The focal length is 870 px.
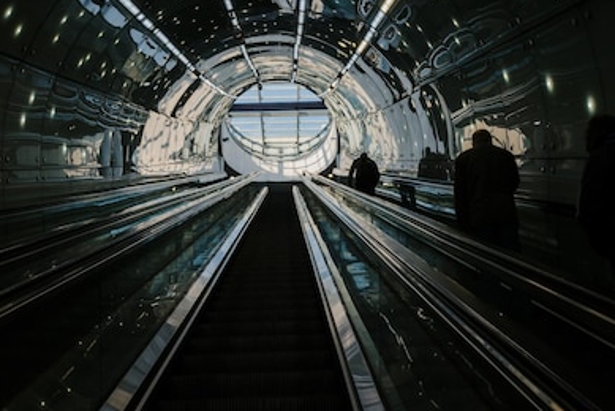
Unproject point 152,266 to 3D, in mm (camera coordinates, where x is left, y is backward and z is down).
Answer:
(1286, -7250, 506)

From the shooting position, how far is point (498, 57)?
393 inches

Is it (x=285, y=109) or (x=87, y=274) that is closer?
(x=87, y=274)

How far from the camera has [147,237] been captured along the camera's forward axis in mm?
6656

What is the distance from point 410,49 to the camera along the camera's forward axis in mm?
14835

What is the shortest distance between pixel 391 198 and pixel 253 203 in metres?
3.91

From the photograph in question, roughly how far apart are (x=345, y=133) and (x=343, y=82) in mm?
12898

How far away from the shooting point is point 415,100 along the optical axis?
683 inches

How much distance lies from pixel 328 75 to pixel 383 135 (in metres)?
4.85

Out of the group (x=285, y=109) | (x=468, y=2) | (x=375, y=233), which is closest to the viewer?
(x=375, y=233)

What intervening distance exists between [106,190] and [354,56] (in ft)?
23.5

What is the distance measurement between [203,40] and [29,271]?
1527cm

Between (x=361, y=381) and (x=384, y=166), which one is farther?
(x=384, y=166)

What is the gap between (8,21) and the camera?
9494 millimetres

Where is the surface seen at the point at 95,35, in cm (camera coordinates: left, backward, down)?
(307, -1274, -246)

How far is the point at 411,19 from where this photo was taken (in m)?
13.1

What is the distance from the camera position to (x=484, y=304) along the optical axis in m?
3.31

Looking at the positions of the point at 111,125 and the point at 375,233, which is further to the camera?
the point at 111,125

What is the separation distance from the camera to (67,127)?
13451mm

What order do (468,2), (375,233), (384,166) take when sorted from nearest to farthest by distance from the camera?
(375,233) < (468,2) < (384,166)

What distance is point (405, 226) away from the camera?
19.9 feet

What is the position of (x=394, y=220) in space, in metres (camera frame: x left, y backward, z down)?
(-0.67, -6.65, 0.12)

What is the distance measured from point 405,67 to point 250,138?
4098cm
